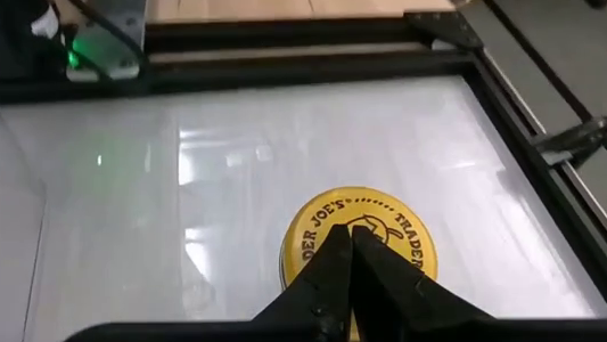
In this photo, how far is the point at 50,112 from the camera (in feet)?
0.820

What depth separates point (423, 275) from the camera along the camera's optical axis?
0.243 ft

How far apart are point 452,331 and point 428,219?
0.191 m

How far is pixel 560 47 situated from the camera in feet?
5.604

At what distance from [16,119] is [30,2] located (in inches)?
3.10

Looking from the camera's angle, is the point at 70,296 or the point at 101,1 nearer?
the point at 70,296

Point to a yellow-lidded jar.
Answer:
[316,228]

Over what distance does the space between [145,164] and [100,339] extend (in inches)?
8.41

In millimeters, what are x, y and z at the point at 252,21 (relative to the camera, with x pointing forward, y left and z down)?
(309, 42, -123)

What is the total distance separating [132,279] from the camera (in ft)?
0.632

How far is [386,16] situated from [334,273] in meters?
0.303

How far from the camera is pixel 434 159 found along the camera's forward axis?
0.251 metres

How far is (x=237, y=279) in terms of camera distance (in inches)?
7.73

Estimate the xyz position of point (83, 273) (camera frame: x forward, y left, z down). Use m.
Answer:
(0.193, 0.114, 0.053)

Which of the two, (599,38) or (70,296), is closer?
(70,296)

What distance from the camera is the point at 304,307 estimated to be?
0.202ft

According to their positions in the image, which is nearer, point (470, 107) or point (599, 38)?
point (470, 107)

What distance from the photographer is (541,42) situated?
1.710m
